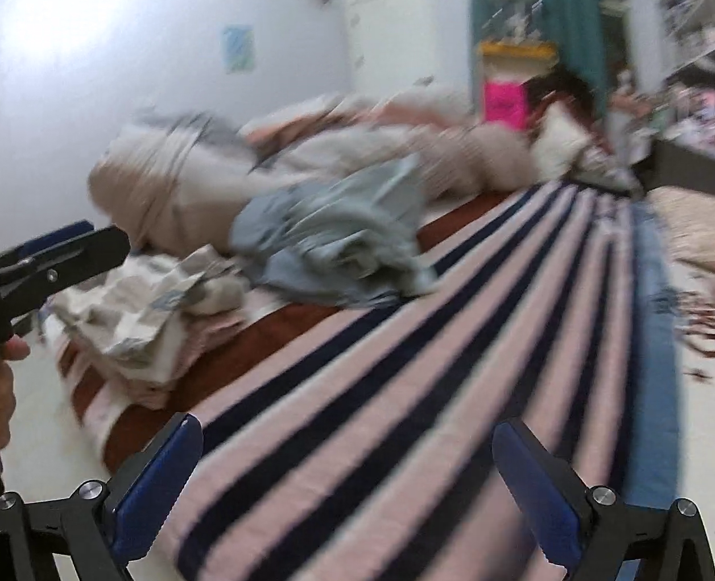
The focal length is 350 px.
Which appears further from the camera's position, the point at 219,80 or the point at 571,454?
the point at 219,80

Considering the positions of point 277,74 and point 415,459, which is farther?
point 277,74

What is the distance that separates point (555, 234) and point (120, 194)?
917 millimetres

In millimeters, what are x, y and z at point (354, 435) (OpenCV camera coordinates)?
(-2, 129, 297)

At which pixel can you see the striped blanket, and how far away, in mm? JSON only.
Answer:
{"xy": [410, 386], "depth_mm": 347}

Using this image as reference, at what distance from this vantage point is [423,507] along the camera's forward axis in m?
0.228

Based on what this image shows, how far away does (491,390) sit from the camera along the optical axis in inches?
13.07

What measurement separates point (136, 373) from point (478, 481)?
334 mm

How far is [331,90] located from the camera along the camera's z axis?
2.993 meters

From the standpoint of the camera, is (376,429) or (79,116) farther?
(79,116)

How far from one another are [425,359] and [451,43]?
3.174m

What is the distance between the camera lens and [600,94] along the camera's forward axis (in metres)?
1.859

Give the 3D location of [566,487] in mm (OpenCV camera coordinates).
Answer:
(53, 48, 66)

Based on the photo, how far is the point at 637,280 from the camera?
50.9 cm

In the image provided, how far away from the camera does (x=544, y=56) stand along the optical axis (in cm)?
189.5

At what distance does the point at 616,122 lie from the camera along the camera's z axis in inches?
77.30

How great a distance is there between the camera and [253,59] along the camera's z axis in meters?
2.263

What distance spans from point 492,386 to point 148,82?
8.202 feet
